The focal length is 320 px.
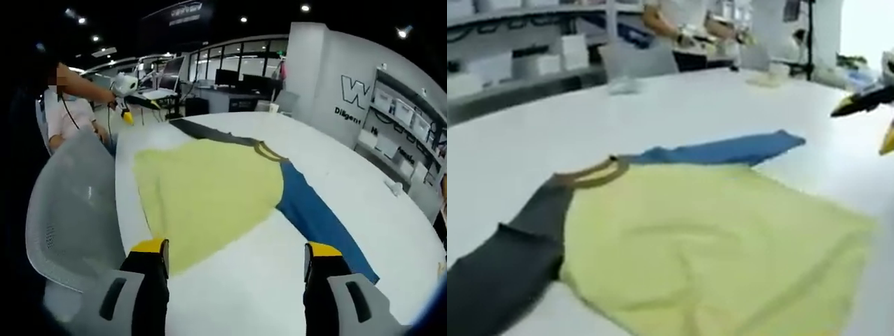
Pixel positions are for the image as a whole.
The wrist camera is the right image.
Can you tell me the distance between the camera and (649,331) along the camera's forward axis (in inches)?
9.24

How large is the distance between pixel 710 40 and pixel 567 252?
1.67 m

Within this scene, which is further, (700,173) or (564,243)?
(700,173)

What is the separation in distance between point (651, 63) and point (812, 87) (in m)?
0.92

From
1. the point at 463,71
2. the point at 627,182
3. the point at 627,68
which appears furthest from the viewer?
the point at 463,71

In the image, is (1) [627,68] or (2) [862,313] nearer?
(2) [862,313]

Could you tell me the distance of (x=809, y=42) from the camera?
2075 mm

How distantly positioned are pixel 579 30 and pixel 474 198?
2980 millimetres

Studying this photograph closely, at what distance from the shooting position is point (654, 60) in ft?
5.61

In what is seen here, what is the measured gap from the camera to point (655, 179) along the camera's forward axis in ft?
1.61

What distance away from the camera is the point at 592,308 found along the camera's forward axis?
25.5 centimetres

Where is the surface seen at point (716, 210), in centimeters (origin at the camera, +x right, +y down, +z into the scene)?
(6.1, 5.5, 41.4)

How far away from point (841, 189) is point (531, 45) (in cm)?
290.5

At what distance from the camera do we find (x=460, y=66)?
2060mm

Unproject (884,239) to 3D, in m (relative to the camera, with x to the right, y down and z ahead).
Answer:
(0.309, 0.084, 0.371)

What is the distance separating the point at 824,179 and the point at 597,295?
1.476 ft

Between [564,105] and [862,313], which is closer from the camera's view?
[862,313]

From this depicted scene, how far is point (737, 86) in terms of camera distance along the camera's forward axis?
4.629 ft

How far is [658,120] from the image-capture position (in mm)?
815

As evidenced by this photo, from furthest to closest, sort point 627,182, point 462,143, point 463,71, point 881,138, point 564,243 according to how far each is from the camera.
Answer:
1. point 463,71
2. point 881,138
3. point 462,143
4. point 627,182
5. point 564,243

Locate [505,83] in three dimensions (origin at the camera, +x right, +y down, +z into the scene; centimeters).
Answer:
(-118.0, -67.0, 207.8)

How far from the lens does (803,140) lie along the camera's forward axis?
720 mm

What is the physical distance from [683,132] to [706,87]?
659 mm
